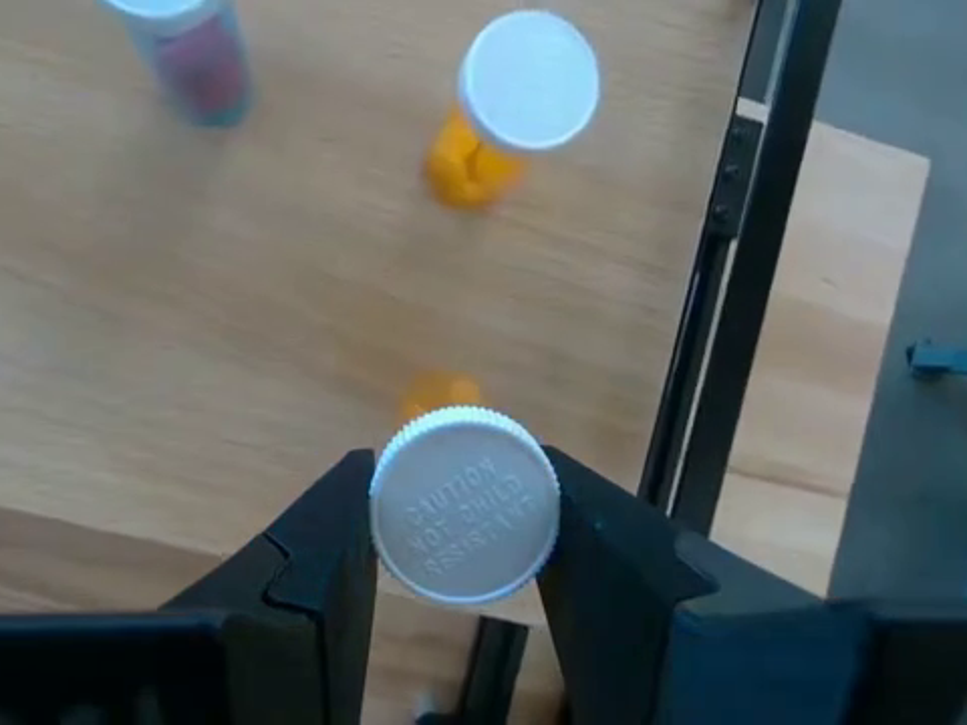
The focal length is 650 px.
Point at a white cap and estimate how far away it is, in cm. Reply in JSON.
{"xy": [466, 480], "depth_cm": 9.0}
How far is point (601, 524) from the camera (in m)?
0.077
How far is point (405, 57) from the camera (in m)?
0.180
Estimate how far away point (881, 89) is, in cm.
124.9
